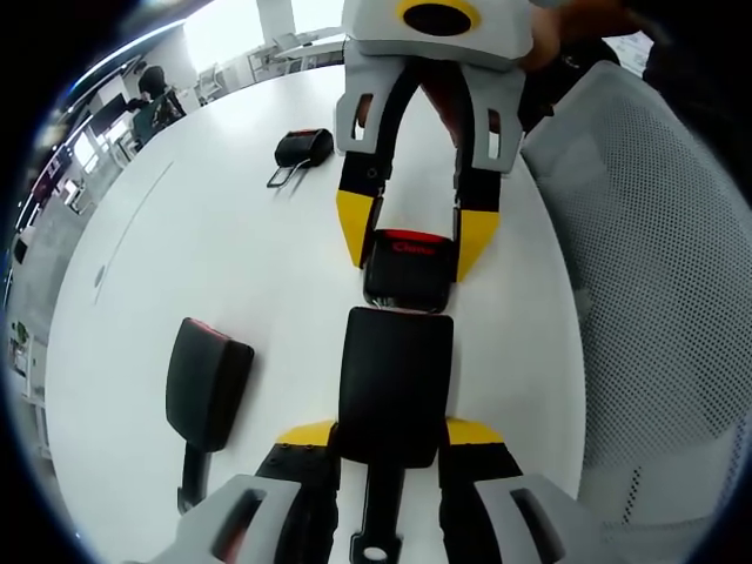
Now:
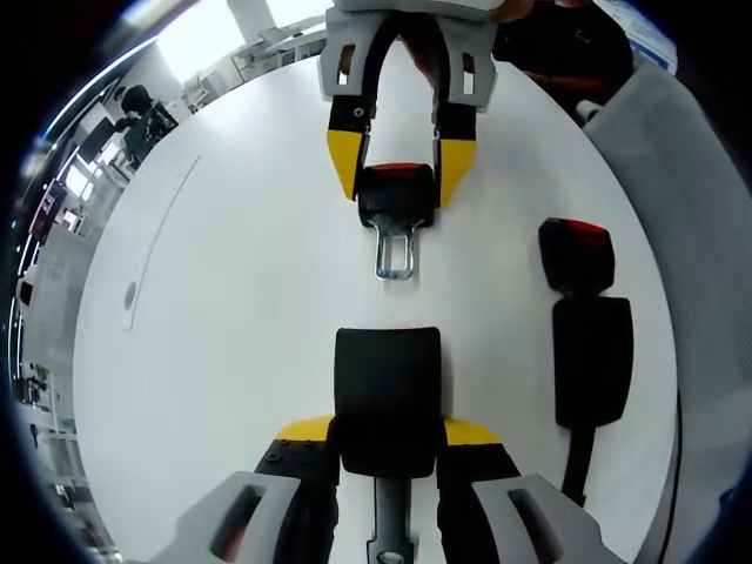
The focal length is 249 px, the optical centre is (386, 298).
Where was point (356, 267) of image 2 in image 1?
[222, 263]
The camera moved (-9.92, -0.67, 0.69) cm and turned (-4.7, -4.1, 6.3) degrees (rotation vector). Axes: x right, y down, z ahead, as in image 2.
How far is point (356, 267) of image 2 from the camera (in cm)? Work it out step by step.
Match in image 1: (222, 263)
Lens distortion: too large to triangulate
Depth by eye ≈ 16.2 cm
